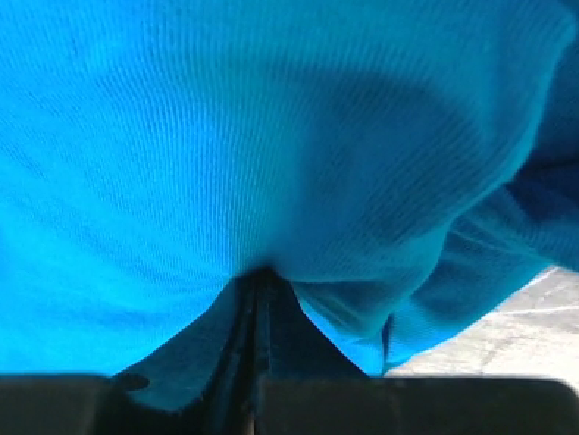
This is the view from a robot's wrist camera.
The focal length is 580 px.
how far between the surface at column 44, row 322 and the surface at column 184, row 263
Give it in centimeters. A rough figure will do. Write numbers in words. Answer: six centimetres
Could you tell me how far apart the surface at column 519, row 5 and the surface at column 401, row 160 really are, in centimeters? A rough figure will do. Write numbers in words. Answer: three centimetres
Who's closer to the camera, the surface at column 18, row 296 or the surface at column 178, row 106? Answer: the surface at column 178, row 106
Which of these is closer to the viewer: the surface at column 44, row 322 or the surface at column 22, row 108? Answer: the surface at column 22, row 108
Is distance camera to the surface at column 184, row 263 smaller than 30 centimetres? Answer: yes
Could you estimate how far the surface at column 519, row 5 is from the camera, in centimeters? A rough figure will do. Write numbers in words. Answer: seven centimetres
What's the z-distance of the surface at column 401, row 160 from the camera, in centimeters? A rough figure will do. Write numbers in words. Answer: nine centimetres
